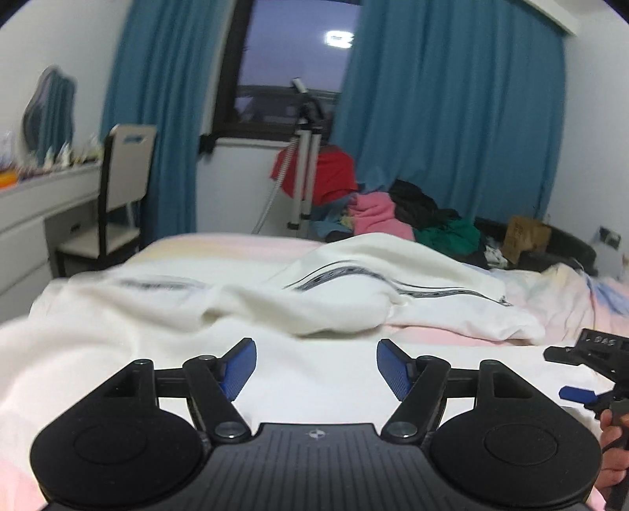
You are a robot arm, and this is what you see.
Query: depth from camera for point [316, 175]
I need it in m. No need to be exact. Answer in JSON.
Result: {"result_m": 1.3}
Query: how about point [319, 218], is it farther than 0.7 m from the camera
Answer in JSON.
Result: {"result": true}
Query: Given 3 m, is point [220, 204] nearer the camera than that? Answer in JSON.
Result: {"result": true}
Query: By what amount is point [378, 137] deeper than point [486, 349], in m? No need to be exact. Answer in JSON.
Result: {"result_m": 1.1}
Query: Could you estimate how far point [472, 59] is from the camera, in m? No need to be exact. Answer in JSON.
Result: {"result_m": 1.3}
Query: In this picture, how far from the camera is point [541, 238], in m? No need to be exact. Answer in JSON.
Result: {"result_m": 1.4}
